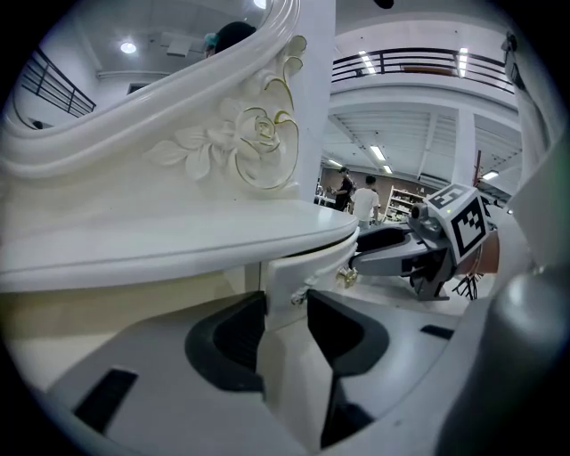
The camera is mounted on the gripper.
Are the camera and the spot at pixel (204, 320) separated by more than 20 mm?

yes

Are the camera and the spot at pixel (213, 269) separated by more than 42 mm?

yes

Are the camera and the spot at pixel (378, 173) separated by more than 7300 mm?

no

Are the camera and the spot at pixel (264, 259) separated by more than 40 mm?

yes

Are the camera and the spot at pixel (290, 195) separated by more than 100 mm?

yes

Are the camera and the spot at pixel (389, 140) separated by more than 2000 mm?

yes

